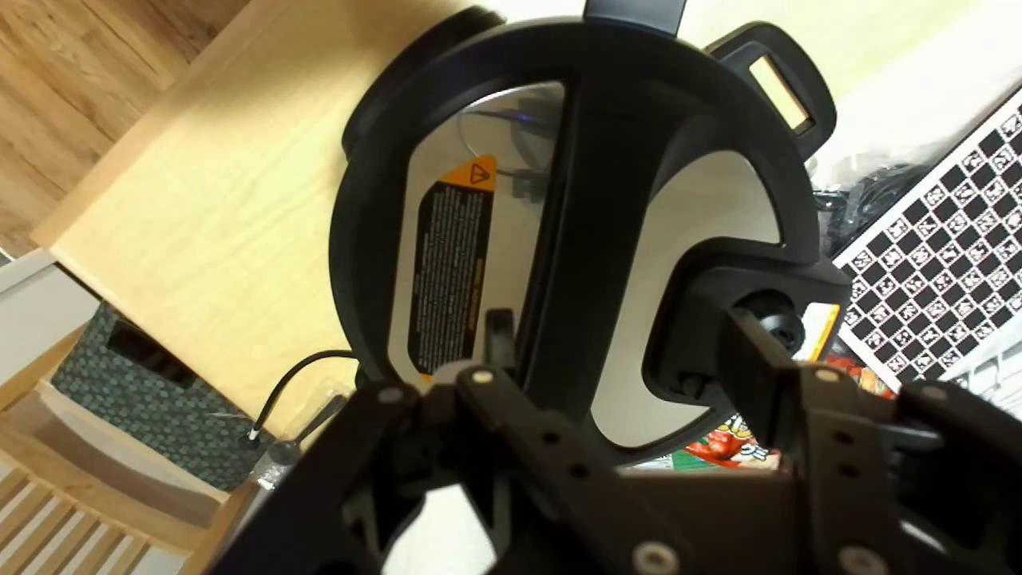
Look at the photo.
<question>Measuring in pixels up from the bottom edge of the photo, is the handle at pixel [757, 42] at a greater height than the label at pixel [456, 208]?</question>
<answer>yes</answer>
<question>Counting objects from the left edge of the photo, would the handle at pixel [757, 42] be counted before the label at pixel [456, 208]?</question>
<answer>no</answer>
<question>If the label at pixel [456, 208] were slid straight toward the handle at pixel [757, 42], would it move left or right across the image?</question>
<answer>right</answer>
